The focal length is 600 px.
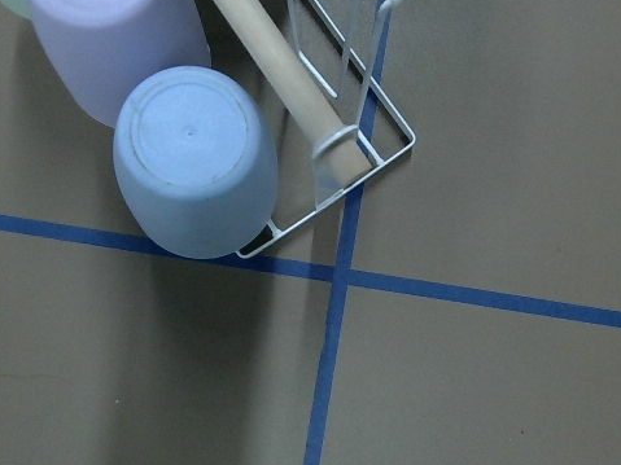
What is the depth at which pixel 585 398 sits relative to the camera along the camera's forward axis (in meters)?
0.37

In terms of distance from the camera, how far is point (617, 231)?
37.6 cm

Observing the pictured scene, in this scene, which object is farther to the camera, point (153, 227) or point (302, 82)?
point (153, 227)

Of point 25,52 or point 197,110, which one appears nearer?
point 197,110

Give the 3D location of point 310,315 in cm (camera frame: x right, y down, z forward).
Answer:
(0.0, 5.2, 37.8)

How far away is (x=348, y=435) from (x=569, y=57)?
0.920ft

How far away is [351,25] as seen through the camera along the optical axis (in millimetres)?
381

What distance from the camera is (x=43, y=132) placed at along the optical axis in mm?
386

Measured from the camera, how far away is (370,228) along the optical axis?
0.38 metres

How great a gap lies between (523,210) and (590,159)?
0.06 meters

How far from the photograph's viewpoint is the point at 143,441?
0.38 m

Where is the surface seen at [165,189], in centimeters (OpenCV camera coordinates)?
(-5.4, -1.6, 22.2)

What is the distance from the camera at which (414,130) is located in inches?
15.03

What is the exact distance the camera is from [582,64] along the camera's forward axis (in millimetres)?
382

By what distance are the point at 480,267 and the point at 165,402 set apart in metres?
0.21

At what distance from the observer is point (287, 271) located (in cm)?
37.9

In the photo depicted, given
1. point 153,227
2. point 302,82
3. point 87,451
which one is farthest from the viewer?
point 87,451

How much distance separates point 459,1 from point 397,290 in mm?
193

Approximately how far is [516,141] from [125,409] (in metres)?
0.30

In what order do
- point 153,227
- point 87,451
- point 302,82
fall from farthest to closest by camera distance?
point 87,451 → point 153,227 → point 302,82

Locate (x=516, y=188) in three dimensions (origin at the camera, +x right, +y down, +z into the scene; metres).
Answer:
(0.132, -0.028, 0.379)

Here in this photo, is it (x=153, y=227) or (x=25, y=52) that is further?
(x=25, y=52)

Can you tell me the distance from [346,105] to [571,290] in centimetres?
18.5
